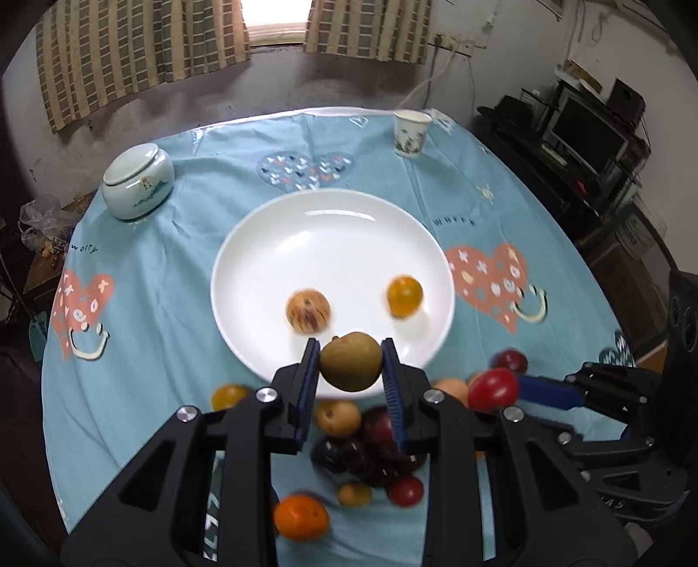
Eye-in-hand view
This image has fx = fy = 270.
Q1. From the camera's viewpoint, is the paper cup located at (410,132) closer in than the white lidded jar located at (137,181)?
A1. no

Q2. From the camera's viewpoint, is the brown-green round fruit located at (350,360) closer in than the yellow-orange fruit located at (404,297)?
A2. yes

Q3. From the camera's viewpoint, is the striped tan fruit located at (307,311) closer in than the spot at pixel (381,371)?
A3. no

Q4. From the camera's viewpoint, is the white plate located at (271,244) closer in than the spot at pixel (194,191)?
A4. yes

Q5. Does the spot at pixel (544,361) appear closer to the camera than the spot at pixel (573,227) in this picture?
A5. yes

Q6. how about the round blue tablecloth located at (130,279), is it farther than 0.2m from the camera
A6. yes

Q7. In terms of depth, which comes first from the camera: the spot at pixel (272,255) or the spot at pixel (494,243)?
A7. spot at pixel (272,255)

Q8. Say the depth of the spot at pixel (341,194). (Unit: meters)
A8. 0.341

